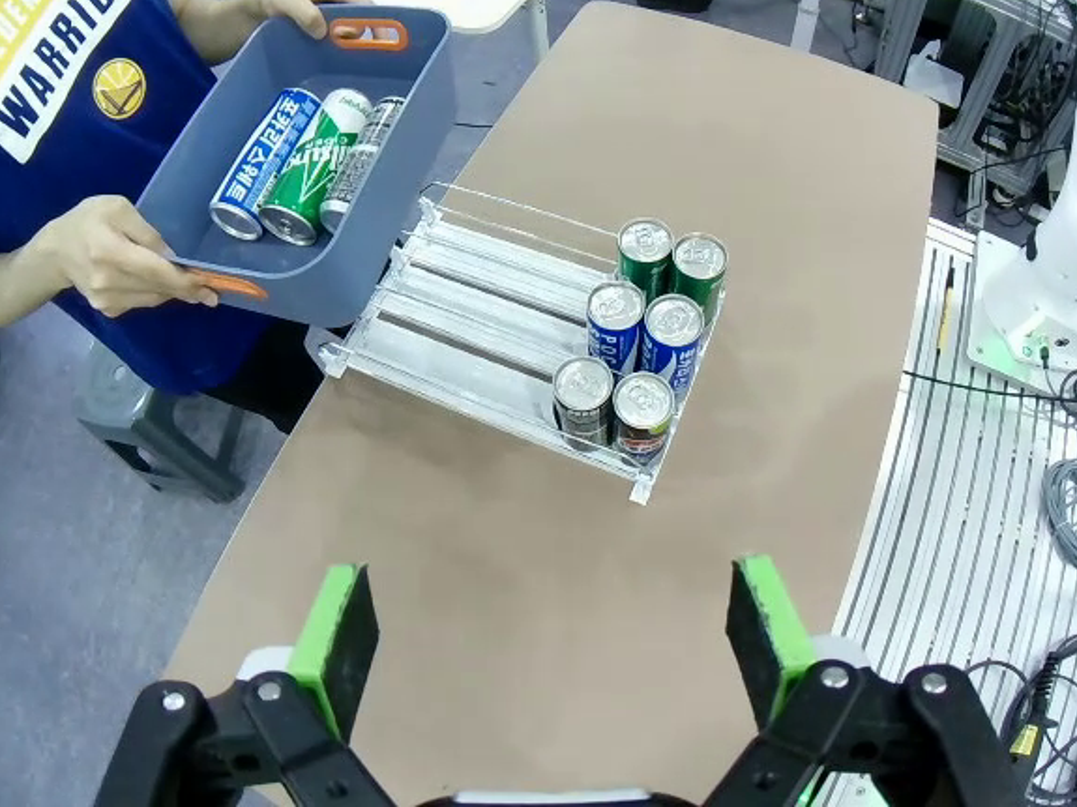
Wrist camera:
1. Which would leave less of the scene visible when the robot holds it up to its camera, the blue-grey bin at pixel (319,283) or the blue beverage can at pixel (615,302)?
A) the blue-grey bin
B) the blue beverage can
A
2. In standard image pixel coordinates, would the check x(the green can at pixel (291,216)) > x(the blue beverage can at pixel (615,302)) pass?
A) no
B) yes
A
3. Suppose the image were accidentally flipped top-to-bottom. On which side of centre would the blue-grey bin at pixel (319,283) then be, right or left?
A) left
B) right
A
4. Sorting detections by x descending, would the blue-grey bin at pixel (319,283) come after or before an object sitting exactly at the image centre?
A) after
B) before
A
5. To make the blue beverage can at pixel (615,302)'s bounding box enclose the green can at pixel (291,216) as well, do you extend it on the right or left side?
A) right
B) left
B
